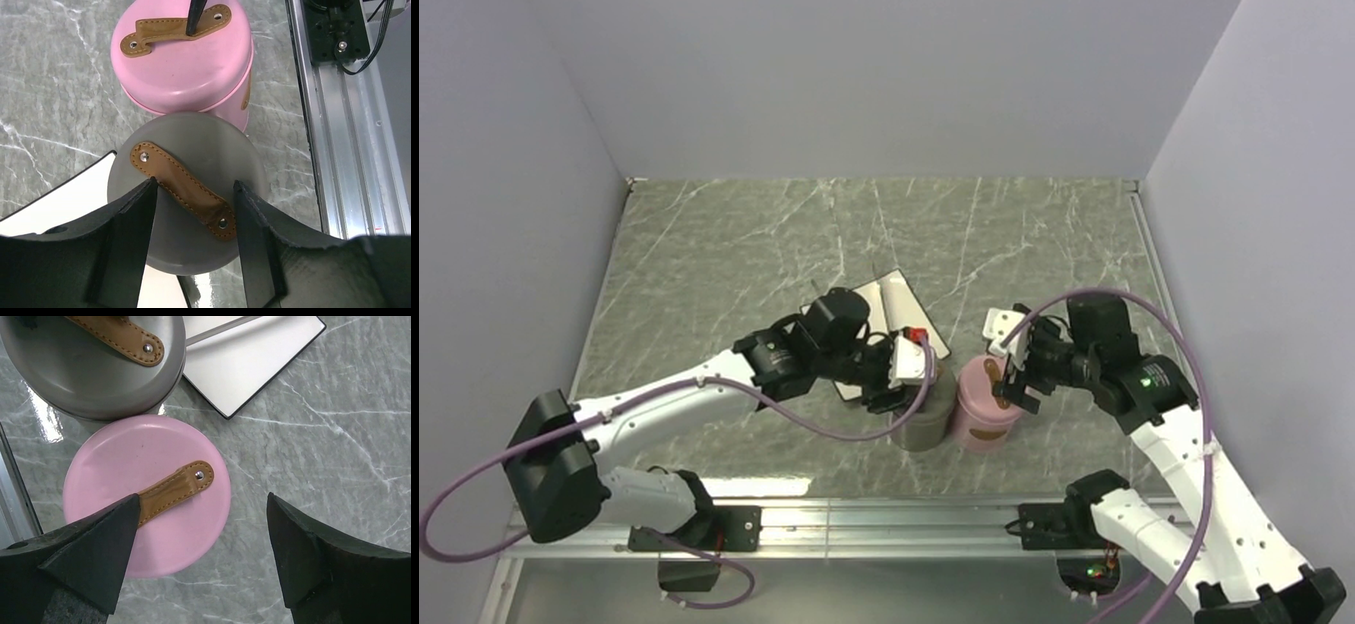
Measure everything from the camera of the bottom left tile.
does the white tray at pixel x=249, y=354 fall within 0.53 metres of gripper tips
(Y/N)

Y.

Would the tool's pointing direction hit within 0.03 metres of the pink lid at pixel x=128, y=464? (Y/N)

N.

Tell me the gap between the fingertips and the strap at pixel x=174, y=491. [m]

It measures 0.017 metres.

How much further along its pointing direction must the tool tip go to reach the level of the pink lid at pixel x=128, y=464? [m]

0.018 metres more.

